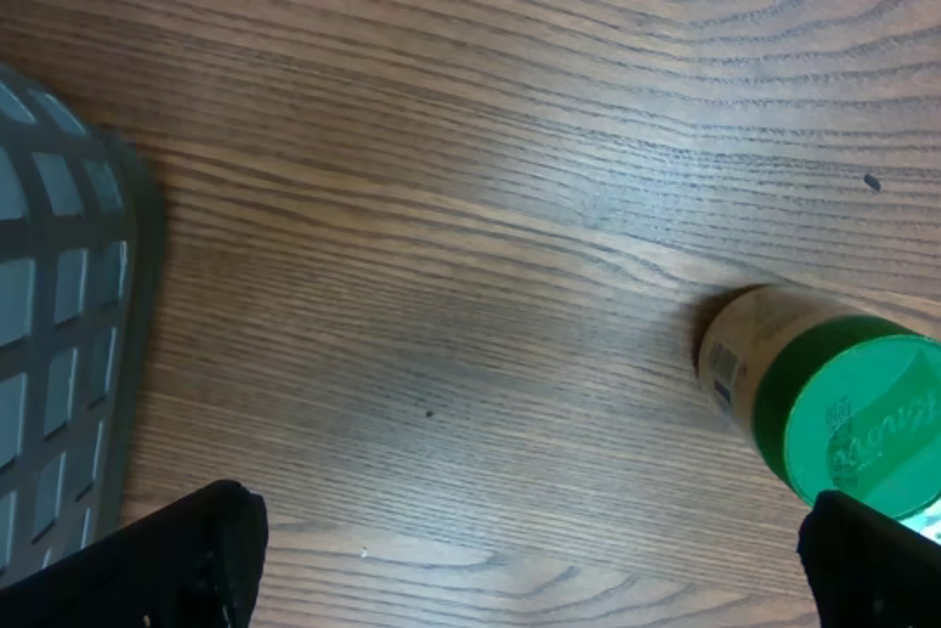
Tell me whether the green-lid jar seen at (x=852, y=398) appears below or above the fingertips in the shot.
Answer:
The green-lid jar seen at (x=852, y=398) appears above the fingertips in the shot.
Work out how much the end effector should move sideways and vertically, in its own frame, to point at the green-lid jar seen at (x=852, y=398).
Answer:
The in-plane displacement from the gripper axis to the green-lid jar seen at (x=852, y=398) amounts to 0.102 m to the right and 0.028 m down.
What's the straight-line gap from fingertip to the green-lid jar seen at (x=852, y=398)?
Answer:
The fingertips are 0.130 m from the green-lid jar seen at (x=852, y=398).
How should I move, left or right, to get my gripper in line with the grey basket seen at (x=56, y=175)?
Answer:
For the grey basket seen at (x=56, y=175), it's left.
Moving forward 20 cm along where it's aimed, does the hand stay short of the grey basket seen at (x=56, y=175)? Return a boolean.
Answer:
False
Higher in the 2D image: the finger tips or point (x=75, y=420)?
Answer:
In the 2D image, point (x=75, y=420) appears higher than the finger tips.
